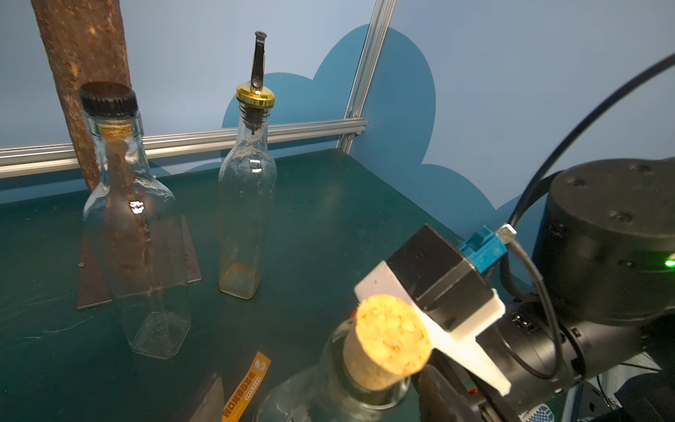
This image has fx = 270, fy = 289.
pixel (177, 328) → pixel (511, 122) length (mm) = 683
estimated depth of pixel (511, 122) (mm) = 585
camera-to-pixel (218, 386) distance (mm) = 83
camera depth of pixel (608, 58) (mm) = 482
